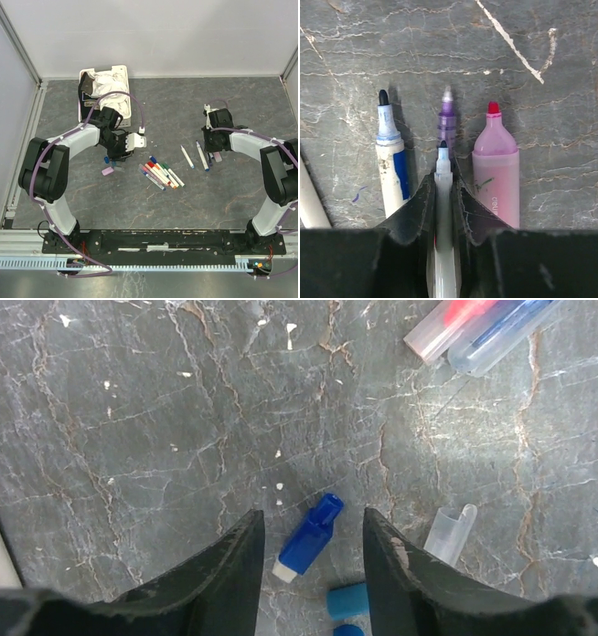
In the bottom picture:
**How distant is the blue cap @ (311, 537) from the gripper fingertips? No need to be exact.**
1 centimetre

